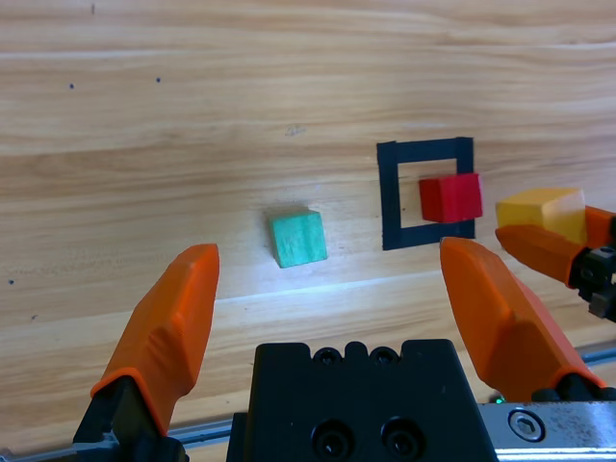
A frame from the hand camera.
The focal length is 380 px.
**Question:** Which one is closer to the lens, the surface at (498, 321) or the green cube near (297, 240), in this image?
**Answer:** surface at (498, 321)

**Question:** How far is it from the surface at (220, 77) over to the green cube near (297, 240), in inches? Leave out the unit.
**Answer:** 6.1

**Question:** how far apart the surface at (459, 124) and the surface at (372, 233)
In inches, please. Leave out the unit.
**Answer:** 5.5

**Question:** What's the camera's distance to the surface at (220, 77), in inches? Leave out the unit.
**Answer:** 12.8

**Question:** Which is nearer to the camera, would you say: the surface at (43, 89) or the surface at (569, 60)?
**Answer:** surface at (43, 89)

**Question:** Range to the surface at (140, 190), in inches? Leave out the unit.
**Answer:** 12.7

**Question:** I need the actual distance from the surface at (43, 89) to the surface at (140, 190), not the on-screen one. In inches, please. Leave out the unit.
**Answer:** 4.2

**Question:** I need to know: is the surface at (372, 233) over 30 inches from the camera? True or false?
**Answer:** false

